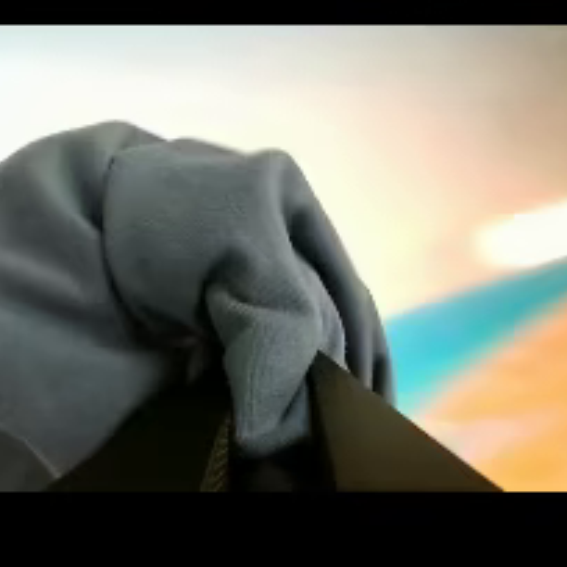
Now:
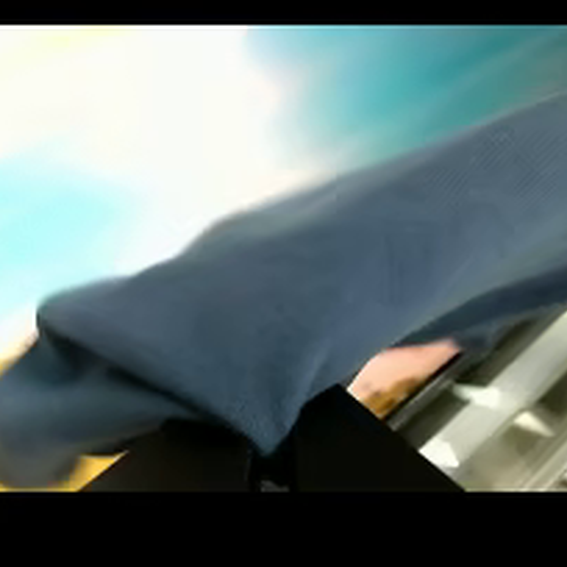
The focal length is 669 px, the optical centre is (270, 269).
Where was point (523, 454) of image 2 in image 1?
out of view
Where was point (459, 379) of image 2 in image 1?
out of view
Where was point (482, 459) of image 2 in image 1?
out of view
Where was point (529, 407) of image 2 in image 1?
out of view
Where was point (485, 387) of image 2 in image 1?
out of view
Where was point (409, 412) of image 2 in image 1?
out of view
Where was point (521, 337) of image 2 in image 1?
out of view
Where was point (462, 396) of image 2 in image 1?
out of view
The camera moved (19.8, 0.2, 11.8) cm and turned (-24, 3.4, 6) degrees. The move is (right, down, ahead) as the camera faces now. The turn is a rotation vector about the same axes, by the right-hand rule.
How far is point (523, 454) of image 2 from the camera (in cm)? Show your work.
Match in image 1: out of view, so can't triangulate
Estimated depth ≈ 56.4 cm
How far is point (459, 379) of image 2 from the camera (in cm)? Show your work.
Match in image 1: out of view, so can't triangulate
Estimated depth ≈ 55.6 cm
